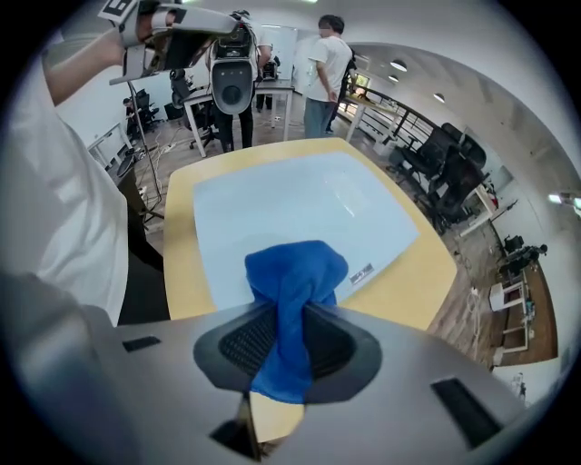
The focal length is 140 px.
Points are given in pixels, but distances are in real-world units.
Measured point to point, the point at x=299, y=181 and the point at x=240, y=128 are 266.4cm apart.
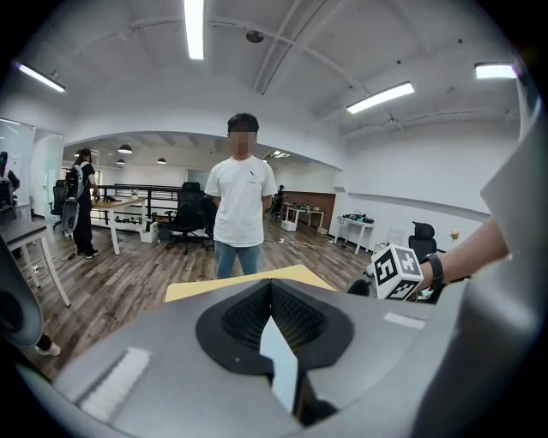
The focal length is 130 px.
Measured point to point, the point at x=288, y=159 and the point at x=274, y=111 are 414.0cm apart.
